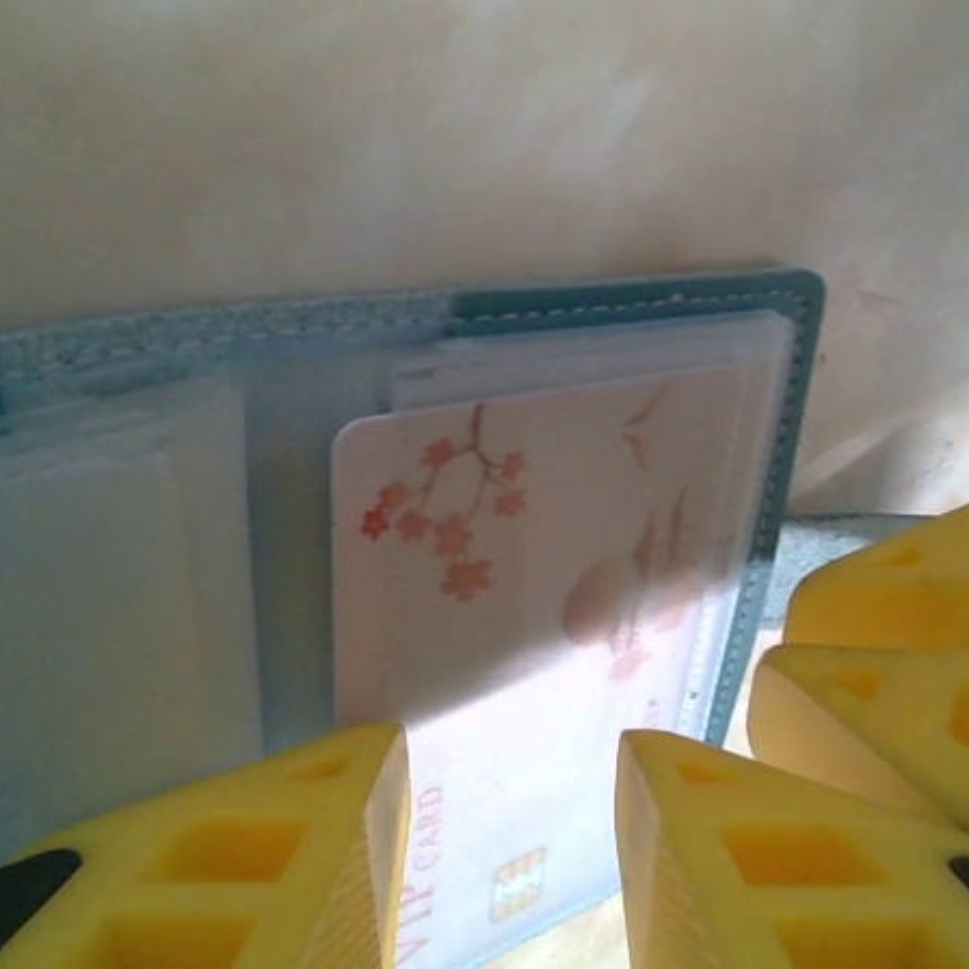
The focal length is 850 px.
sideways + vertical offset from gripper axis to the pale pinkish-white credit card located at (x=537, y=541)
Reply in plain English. 3 mm right and 21 mm up, roughly.
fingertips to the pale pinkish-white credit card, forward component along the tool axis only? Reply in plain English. Around 14 mm to go.
